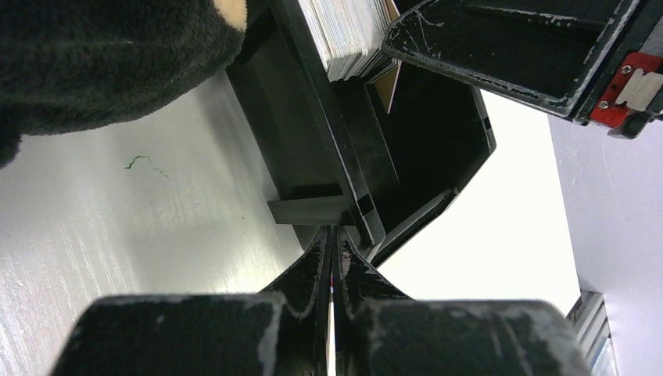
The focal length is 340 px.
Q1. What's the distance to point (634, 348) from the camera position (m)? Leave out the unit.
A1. 0.541

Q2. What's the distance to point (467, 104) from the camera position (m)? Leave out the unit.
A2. 0.201

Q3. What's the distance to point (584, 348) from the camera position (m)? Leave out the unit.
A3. 0.482

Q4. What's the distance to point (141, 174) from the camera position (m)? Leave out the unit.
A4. 0.156

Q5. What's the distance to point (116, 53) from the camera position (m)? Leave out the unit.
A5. 0.070

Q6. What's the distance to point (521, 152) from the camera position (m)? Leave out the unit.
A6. 0.401

